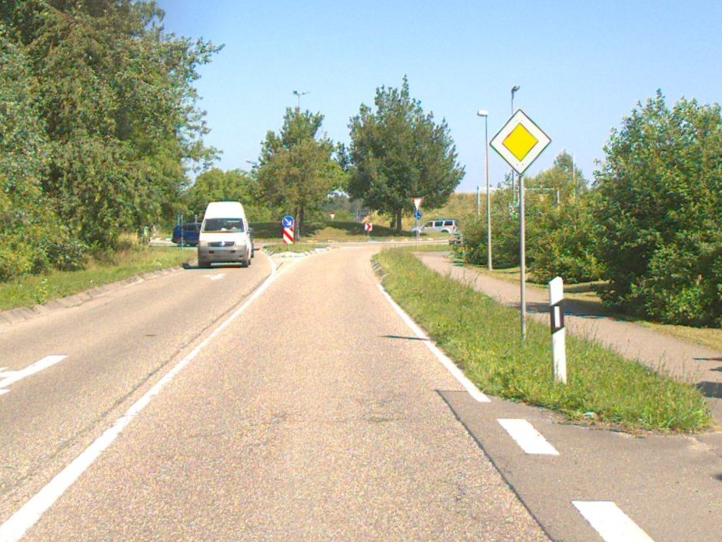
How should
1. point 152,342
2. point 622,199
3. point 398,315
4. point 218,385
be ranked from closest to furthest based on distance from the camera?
1. point 218,385
2. point 152,342
3. point 398,315
4. point 622,199

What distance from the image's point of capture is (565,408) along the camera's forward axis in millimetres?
10264

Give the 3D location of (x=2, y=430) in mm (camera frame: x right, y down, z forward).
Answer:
(-2674, 1135, 9084)

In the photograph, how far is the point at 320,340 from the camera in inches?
628

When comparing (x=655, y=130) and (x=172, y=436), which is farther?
(x=655, y=130)

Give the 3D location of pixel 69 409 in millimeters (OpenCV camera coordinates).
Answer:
(-2410, 1089, 10062)

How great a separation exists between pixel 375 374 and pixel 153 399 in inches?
105

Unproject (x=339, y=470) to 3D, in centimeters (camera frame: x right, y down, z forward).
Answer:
(-13, 118, 759)

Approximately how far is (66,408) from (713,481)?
207 inches

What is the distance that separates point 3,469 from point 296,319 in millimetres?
11841

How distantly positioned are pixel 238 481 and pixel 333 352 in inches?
285

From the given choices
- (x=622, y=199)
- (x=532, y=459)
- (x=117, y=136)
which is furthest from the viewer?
(x=117, y=136)

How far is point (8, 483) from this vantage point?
23.7 ft

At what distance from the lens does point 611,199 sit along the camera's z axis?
23.7m

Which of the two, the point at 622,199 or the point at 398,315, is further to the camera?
the point at 622,199

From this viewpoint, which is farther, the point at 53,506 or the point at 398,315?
the point at 398,315

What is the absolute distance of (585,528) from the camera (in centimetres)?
631

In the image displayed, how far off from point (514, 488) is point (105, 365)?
7.00 m

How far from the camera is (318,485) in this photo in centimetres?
721

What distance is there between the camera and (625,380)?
36.2 ft

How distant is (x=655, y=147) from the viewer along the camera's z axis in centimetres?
2345

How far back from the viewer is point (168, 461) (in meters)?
7.94

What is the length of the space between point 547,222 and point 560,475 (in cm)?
3919
